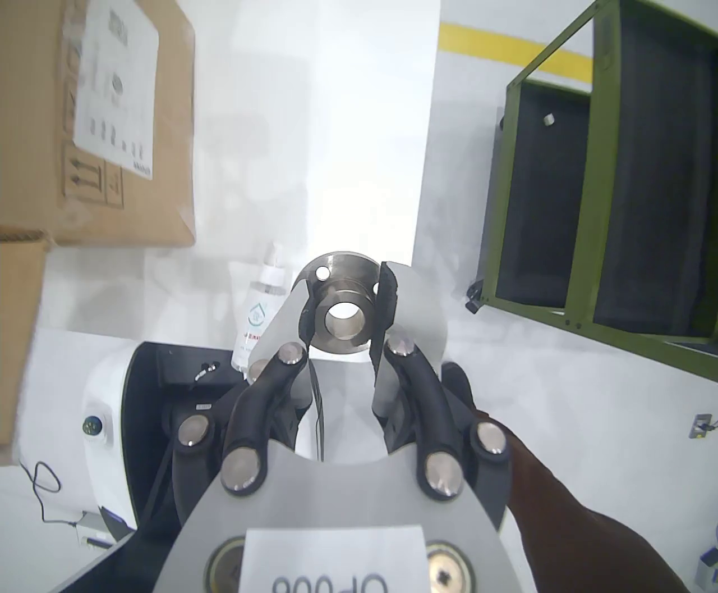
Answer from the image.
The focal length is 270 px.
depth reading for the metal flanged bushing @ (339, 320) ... 123mm
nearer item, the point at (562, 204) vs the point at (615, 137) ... the point at (615, 137)
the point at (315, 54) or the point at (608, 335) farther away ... the point at (608, 335)
